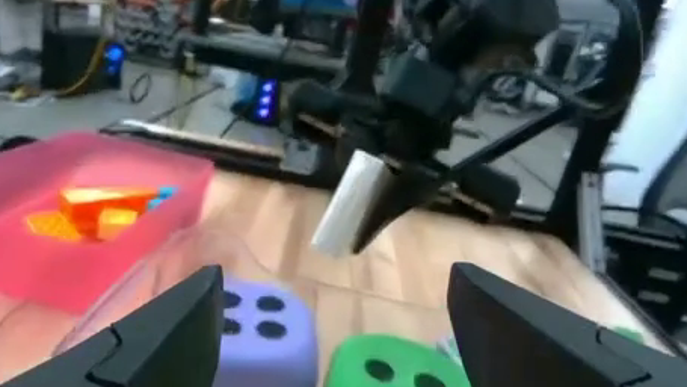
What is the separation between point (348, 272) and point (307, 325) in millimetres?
258

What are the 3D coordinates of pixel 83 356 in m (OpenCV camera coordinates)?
(-0.035, 0.022, 0.063)

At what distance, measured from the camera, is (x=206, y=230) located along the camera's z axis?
548 millimetres

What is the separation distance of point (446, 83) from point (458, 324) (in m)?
0.261

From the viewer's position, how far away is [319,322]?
0.432 metres

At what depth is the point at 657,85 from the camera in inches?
134.56

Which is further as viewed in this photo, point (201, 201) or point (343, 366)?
point (201, 201)

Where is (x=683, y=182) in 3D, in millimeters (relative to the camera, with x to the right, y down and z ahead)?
(1163, -38, 1789)

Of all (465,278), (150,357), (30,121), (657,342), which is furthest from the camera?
(30,121)

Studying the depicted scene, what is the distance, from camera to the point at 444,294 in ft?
1.774

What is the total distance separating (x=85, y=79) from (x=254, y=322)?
489.1 cm

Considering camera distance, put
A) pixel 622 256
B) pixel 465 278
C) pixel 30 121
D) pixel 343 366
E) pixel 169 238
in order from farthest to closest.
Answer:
pixel 30 121, pixel 622 256, pixel 169 238, pixel 343 366, pixel 465 278

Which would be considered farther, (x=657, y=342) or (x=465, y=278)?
(x=657, y=342)

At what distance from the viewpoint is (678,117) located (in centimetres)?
329.1

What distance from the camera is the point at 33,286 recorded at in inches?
13.98

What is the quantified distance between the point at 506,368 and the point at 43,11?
519.4cm

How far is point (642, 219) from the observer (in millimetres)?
892

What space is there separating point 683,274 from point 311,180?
605mm

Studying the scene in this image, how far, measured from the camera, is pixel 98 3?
14.245ft

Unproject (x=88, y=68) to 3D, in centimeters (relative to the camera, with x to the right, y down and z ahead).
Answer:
(-239.8, -117.2, 438.5)

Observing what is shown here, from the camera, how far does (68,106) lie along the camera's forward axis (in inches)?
156.14

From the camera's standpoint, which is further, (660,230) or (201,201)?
(660,230)

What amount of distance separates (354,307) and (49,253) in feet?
0.884
